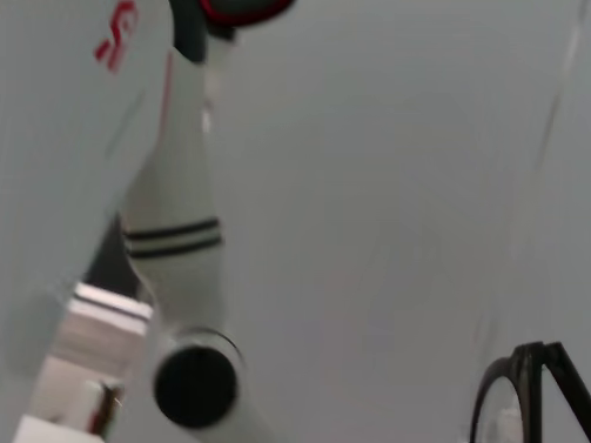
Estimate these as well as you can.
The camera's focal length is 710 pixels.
Question: From this vantage point, how far off is the surface at <431, 328>, in metres? No need to be exact.
Answer: about 0.75 m

Question: Is distance camera to the surface at <404, 150> smaller than 2 m? Return a boolean.
Answer: true

Question: Need to know the nearer one: the surface at <254, 202> or the surface at <107, 86>.
Answer: the surface at <107, 86>

